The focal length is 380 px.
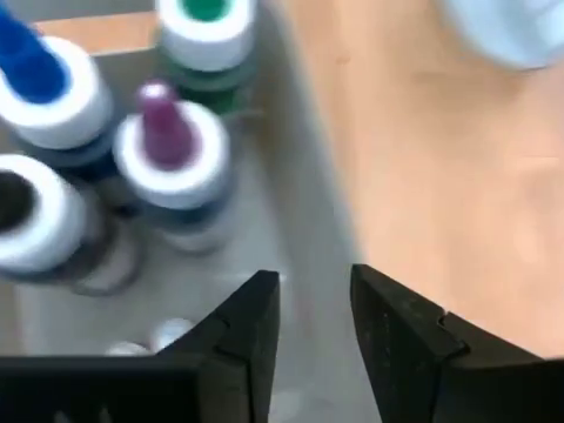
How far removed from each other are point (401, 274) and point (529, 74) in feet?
0.557

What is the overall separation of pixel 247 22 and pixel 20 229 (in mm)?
84

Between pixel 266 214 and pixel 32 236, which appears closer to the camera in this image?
pixel 32 236

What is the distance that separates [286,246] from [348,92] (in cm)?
10.3

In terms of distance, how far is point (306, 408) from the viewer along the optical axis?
0.180m

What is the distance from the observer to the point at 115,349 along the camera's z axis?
172 millimetres

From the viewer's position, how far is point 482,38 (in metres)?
0.247

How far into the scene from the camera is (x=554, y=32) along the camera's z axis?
0.248 meters

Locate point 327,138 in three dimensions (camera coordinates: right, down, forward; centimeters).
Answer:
(2.6, -4.2, 21.9)

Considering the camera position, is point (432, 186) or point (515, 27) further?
point (515, 27)

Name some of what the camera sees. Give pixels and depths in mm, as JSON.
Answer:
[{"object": "purple-tipped bottle", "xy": [166, 153], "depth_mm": 94}]

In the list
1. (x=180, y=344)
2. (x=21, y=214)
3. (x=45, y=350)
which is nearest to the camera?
(x=180, y=344)

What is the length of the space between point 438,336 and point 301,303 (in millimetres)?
131

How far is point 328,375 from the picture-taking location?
18.5cm

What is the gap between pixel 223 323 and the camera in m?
0.069

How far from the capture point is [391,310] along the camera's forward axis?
7.6cm

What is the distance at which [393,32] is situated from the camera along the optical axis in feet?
0.809

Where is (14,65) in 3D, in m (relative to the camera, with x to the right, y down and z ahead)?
(-0.062, -0.034, 0.087)
